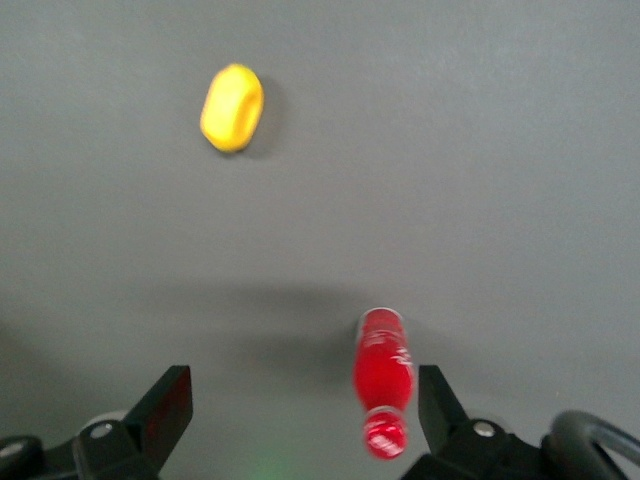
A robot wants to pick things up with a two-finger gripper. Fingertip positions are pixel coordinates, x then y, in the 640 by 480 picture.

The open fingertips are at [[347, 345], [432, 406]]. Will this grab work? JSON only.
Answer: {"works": false, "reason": "slips"}

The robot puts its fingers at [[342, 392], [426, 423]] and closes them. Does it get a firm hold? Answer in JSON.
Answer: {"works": true}

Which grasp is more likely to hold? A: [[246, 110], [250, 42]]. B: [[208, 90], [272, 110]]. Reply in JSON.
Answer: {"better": "B", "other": "finger_hits_object"}

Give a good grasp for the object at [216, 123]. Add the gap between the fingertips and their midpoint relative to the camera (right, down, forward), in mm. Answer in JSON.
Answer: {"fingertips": [[213, 148], [259, 71]], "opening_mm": 90, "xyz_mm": [-89, -130, 386]}

